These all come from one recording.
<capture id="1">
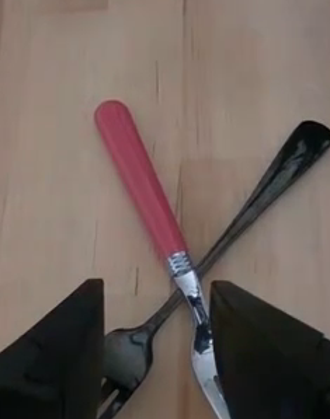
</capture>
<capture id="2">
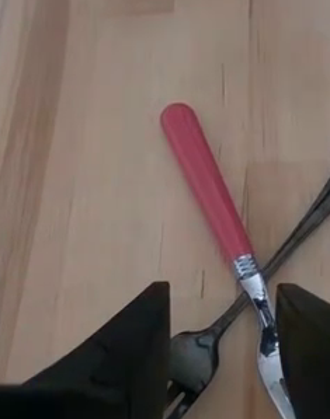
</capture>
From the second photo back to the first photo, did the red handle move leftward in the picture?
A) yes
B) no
A)
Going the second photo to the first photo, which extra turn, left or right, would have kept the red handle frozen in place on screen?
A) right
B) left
B)
